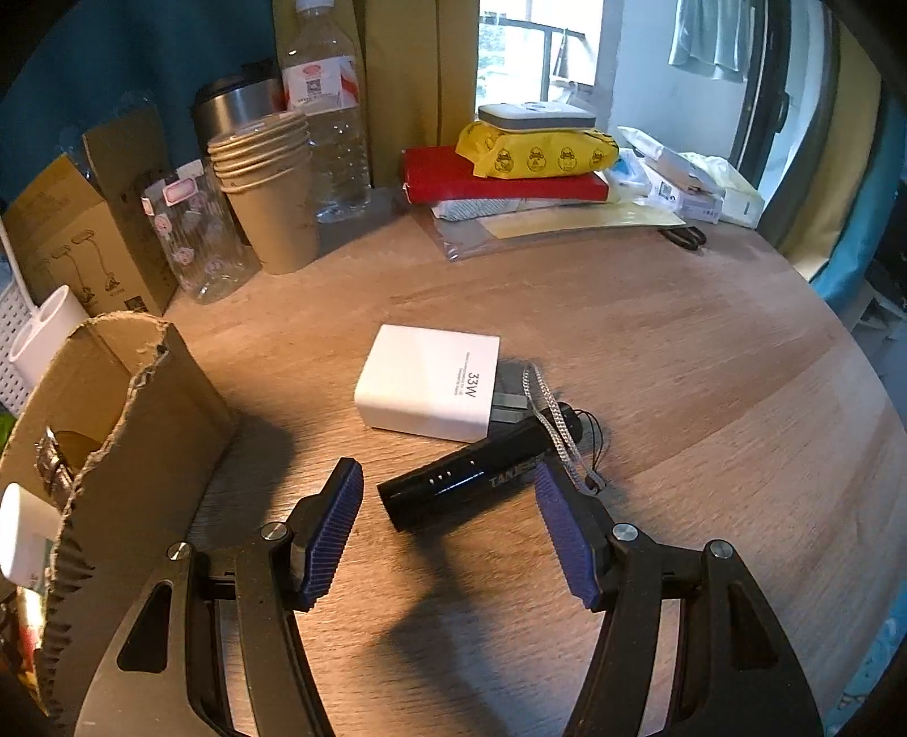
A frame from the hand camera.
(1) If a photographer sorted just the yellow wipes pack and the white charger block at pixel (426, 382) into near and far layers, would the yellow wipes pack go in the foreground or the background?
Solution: the background
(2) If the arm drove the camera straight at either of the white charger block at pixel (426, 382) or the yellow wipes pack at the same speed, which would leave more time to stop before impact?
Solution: the yellow wipes pack
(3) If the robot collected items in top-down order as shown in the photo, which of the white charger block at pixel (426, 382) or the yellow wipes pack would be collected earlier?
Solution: the yellow wipes pack
